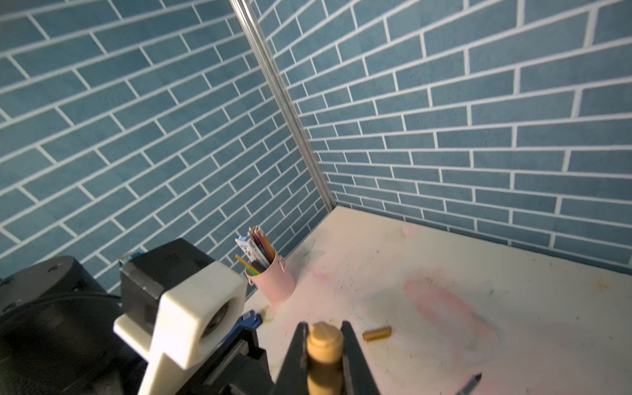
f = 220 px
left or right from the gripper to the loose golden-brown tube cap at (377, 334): right
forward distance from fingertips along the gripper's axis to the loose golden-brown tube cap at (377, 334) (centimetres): 22.4
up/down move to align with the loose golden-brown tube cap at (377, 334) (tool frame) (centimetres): down by 32.0
